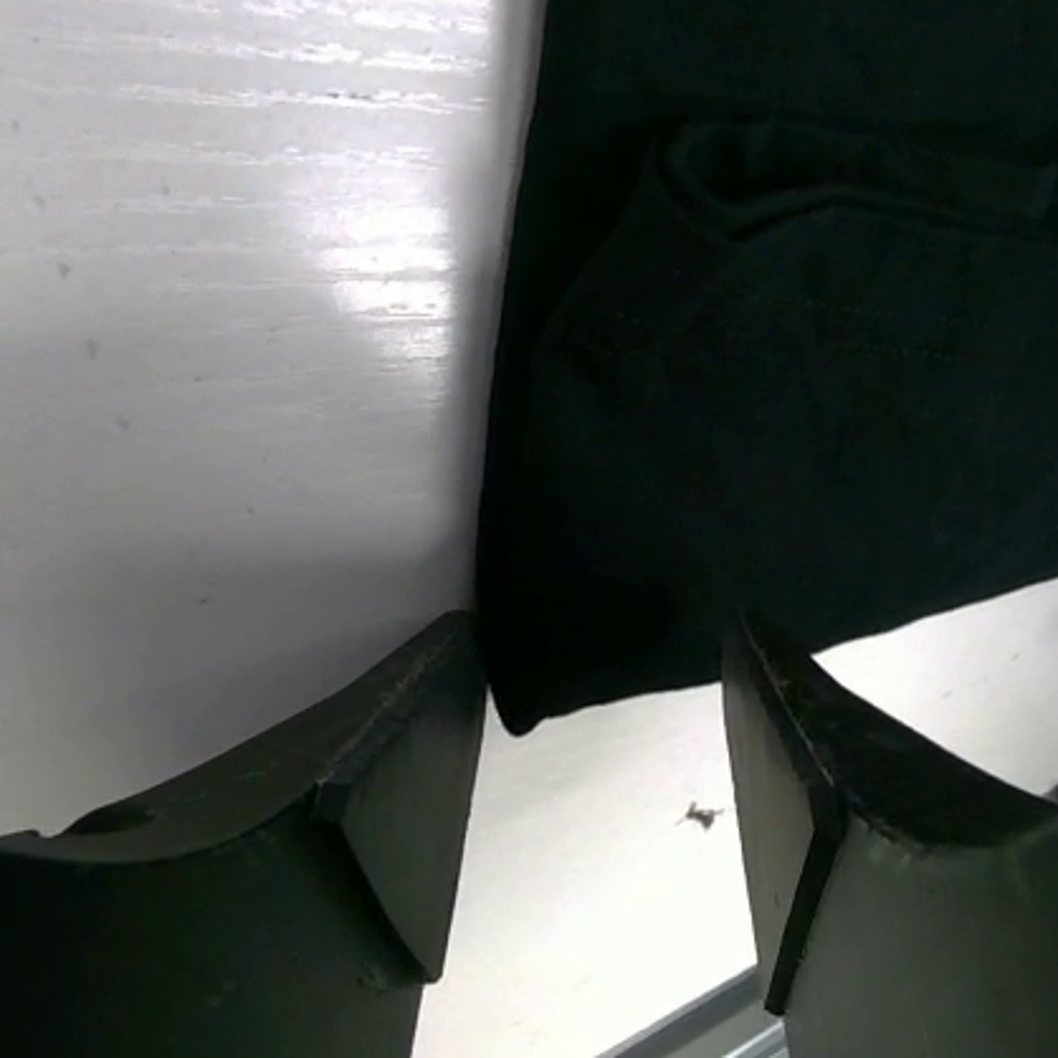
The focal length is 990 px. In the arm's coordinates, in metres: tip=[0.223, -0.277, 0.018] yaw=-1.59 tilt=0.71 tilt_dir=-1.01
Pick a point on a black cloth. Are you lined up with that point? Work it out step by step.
Black cloth: at (920, 277)
Where the gripper would land if lowered vertically: (578, 609)
Offset right in the image ≈ 0.062 m
Offset up in the image ≈ 0.043 m
Image right, in the arm's axes = (cos(yaw), sin(yaw)) = (cos(-1.59), sin(-1.59)) = (-0.019, -1.000)
Image up, in the arm's axes = (-sin(yaw), cos(yaw)) = (1.000, -0.019)
Move = offset right * image right + offset up * image up = 0.062 * (-0.019, -1.000) + 0.043 * (1.000, -0.019) = (0.042, -0.063) m
Target = tip + move = (0.223, -0.277) + (0.042, -0.063) = (0.265, -0.340) m
Distance to move = sqrt(0.042^2 + (-0.063)^2) = 0.076 m
Lined up (within 0.02 m)? 0.076 >= 0.02, so no
